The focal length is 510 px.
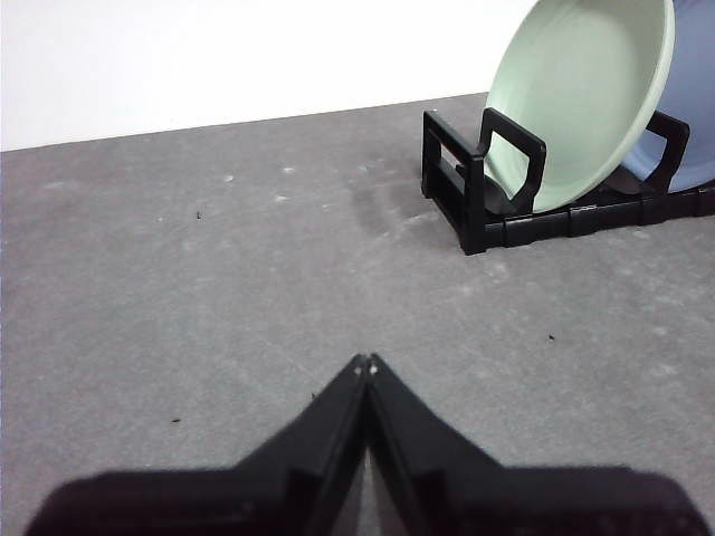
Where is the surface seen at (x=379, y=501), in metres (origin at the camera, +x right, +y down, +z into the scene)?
(0.003, 0.049, 0.106)

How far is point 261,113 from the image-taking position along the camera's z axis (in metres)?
0.704

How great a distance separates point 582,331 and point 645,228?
5.97 inches

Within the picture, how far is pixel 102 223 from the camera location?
1.499 feet

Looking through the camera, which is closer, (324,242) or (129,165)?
(324,242)

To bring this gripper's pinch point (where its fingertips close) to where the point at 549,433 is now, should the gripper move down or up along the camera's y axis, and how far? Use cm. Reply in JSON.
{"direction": "down", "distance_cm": 5.4}

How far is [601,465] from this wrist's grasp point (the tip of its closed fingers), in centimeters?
15.9

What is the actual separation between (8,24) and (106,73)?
0.112 metres

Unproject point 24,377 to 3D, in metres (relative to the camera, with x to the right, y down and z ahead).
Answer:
(-0.200, 0.064, 0.298)

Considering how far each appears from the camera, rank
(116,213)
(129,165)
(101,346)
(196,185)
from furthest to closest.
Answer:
(129,165)
(196,185)
(116,213)
(101,346)

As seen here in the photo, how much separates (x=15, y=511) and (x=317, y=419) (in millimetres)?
215

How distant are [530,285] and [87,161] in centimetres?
51.9

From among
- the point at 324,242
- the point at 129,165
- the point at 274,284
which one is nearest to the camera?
the point at 274,284

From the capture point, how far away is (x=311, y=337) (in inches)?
12.42

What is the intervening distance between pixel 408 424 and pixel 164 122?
68.5cm

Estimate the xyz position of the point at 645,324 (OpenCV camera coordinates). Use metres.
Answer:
(0.169, 0.034, 0.310)

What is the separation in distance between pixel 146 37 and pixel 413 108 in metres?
0.350

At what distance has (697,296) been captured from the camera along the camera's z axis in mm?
329

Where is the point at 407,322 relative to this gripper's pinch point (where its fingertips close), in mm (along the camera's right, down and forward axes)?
(26, 7, 191)

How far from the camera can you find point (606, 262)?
368mm

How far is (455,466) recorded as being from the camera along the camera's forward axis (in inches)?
3.03

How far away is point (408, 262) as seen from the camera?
0.382m

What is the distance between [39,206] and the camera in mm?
496

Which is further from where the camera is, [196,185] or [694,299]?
[196,185]

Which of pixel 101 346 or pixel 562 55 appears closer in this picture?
pixel 101 346

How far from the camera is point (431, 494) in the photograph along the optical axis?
62 millimetres

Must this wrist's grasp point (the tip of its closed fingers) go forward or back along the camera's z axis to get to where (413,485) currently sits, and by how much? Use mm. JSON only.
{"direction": "back", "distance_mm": 61}
